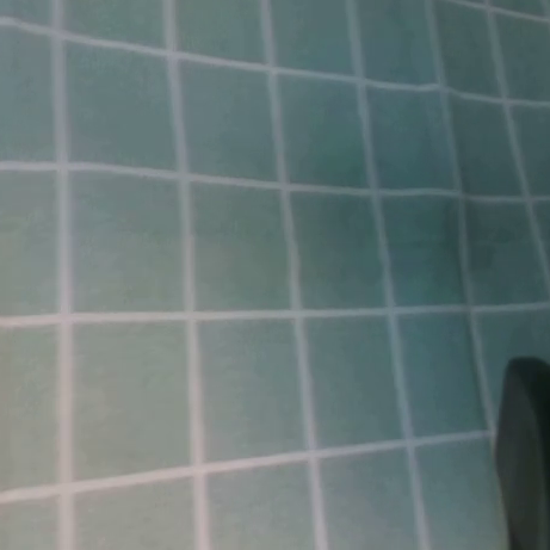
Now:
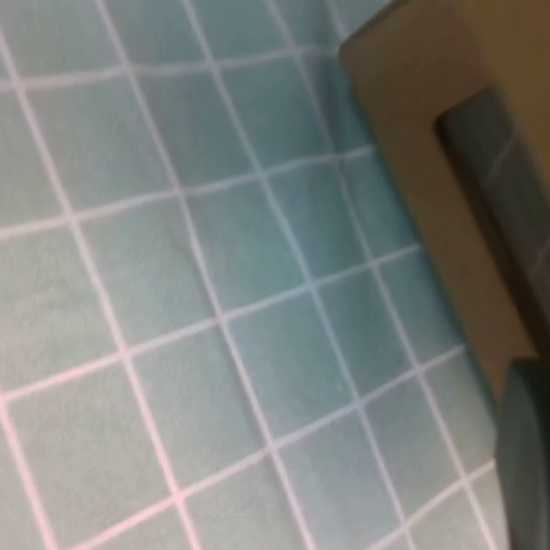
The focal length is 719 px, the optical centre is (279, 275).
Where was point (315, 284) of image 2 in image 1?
out of view
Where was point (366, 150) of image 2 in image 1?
out of view
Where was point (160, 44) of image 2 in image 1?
[467, 76]
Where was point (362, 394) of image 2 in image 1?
out of view
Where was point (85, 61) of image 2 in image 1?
[409, 75]
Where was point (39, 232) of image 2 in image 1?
[352, 191]
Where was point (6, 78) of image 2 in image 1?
[352, 73]
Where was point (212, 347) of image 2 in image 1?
[461, 325]
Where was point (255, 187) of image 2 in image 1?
[520, 208]
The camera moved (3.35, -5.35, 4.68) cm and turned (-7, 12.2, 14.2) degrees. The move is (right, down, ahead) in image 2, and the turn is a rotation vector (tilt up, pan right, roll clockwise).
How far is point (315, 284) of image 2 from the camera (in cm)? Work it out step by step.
In image 1: out of view, so can't triangulate
Estimated depth ≈ 29.8 cm
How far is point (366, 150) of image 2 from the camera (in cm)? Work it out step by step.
In image 1: out of view, so can't triangulate
Estimated depth ≈ 34.0 cm
